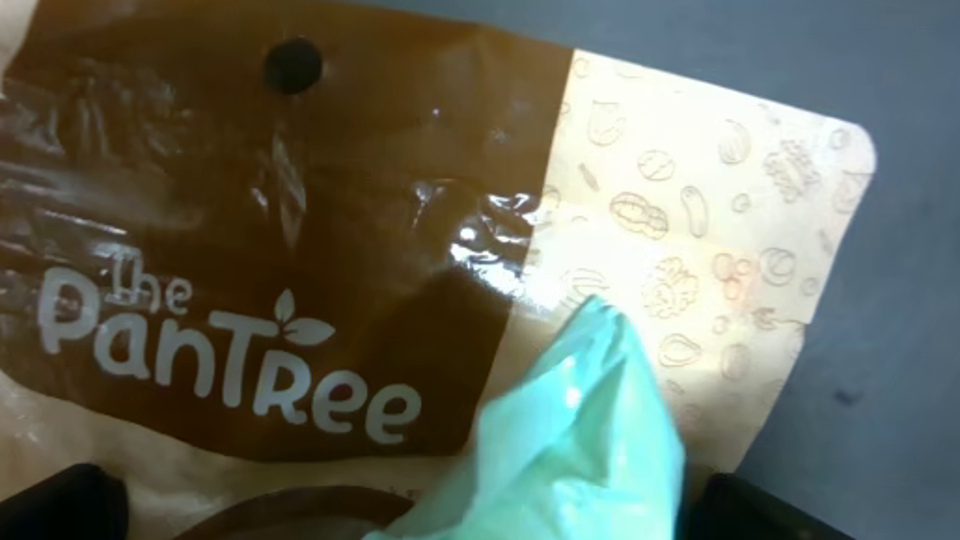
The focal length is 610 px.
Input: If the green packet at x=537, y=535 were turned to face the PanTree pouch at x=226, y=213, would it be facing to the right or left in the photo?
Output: left
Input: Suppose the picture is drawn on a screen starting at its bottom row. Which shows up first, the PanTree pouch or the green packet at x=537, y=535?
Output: the green packet
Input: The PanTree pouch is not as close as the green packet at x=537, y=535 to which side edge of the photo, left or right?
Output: right
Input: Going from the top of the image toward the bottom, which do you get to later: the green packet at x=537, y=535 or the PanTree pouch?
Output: the green packet
